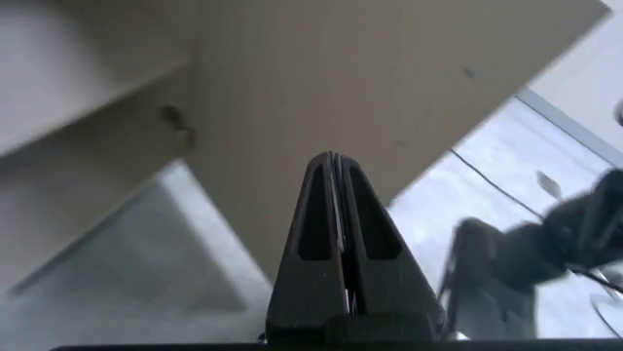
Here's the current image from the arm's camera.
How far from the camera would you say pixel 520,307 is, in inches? 16.7 in
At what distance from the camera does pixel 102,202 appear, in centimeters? 60.9 cm
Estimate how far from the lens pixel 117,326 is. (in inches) 23.3 in
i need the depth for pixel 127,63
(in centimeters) 46.2 cm
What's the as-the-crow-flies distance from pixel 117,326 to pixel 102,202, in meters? 0.238 m
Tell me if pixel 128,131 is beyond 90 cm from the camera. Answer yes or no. no
